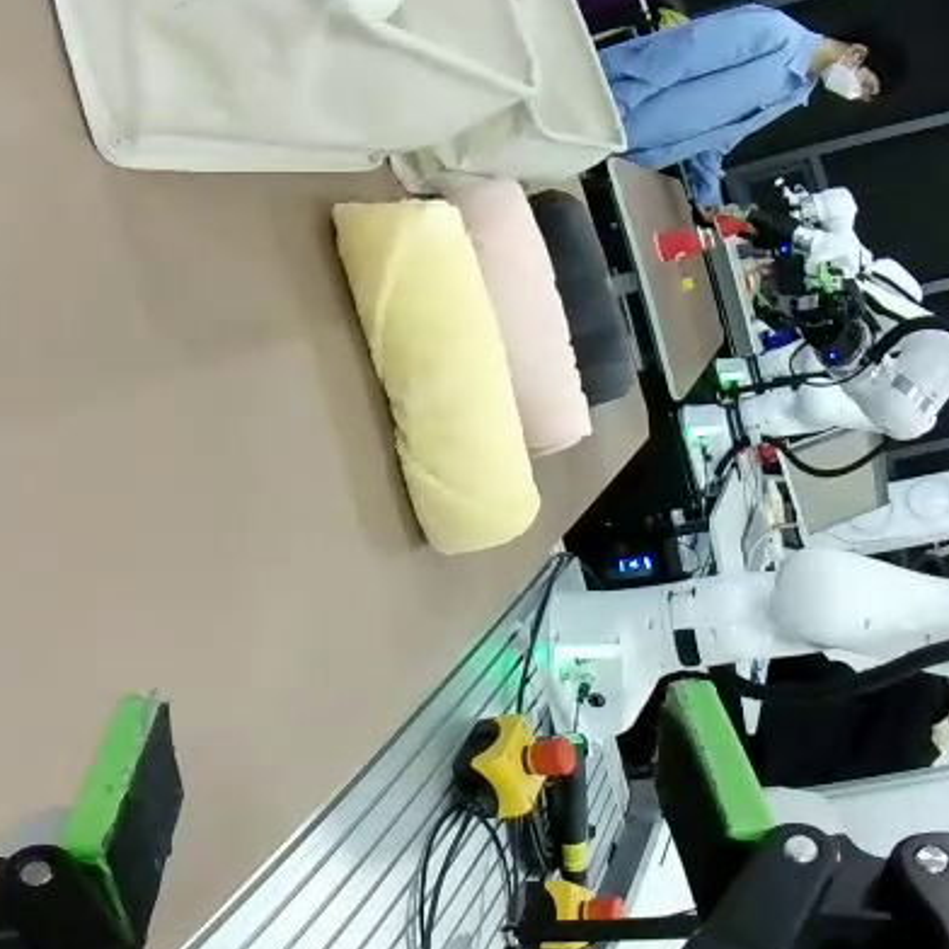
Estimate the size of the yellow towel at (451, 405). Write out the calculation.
Actual span ≈ 20.7 cm
Edges: (394, 205), (492, 545)
Span in pixels = √((492 - 394)² + (545 - 205)²) = 354 px
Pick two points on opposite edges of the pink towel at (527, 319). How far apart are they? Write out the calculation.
Actual span ≈ 21.0 cm
Edges: (484, 182), (568, 445)
Span in pixels = √((568 - 484)² + (445 - 182)²) = 276 px
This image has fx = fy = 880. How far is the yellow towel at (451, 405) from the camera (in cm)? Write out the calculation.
Distance from the camera = focal length · actual span / span in pixels = 880 · 20.7 / 354 = 51.5 cm
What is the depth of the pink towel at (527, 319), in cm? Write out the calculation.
Distance from the camera = focal length · actual span / span in pixels = 880 · 21.0 / 276 = 67.0 cm
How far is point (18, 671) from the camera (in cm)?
28.3
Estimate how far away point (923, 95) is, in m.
3.49
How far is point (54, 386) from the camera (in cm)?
32.3
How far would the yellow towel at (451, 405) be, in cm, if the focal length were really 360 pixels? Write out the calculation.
Distance from the camera = focal length · actual span / span in pixels = 360 · 20.7 / 354 = 21.1 cm
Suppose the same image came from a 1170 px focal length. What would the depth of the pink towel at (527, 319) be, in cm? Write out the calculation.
Distance from the camera = focal length · actual span / span in pixels = 1170 · 21.0 / 276 = 89.0 cm
